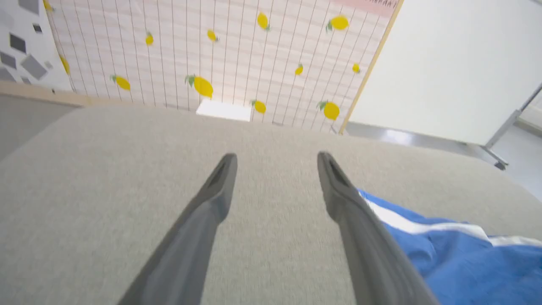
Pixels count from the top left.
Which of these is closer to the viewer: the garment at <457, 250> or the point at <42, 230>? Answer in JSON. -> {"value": "point at <42, 230>"}
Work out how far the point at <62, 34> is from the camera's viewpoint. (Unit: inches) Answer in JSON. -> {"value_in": 29.1}
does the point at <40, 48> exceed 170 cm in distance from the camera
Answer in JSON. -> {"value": false}
